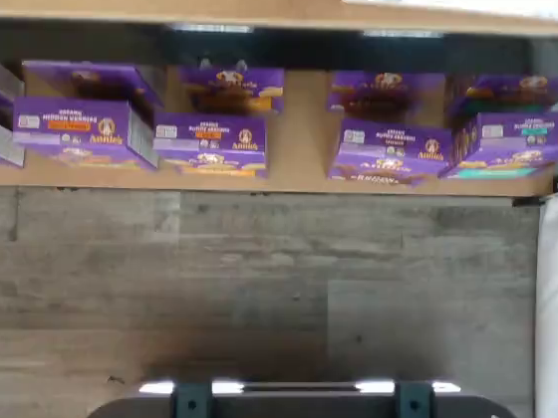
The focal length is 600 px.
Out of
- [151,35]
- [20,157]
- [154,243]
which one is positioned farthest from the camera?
[154,243]

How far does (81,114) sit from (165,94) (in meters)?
0.212

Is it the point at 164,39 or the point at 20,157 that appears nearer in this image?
the point at 164,39

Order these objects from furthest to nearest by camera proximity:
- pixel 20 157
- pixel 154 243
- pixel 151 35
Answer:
pixel 154 243
pixel 20 157
pixel 151 35

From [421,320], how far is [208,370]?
35.8 centimetres

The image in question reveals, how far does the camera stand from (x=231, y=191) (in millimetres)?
984

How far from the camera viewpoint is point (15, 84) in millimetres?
911

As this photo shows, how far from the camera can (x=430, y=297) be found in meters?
0.985

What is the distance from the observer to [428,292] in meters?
0.985

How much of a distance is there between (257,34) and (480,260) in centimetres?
78.6

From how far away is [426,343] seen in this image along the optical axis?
3.209ft

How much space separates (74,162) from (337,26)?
65.2 centimetres

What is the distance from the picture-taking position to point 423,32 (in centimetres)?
29.4

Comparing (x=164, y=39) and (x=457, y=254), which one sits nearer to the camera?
(x=164, y=39)

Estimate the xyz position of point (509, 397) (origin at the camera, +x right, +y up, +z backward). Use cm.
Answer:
(37.5, -30.6, -96.9)

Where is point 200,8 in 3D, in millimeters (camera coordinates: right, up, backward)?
(-37, 94, -287)

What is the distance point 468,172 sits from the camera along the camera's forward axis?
2.899 ft

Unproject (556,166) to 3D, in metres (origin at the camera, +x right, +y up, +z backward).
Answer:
(0.431, 0.066, -0.931)

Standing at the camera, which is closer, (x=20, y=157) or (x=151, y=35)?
(x=151, y=35)

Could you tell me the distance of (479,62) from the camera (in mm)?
328

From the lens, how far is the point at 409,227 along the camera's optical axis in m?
0.995

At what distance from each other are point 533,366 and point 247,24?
2.882 feet

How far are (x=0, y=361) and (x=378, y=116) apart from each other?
2.349 feet
